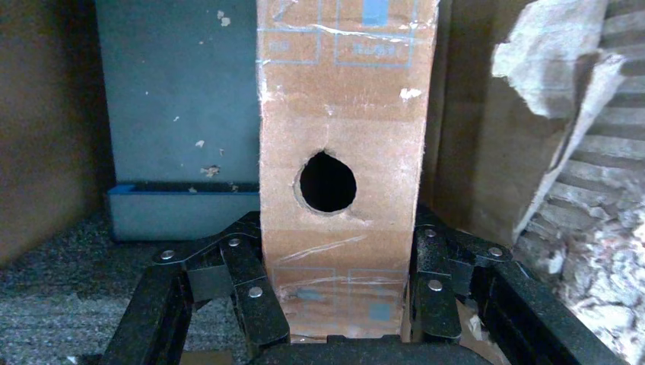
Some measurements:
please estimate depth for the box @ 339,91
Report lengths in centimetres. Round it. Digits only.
10

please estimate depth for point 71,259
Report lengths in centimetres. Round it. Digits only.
21

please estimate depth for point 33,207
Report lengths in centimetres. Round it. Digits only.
22

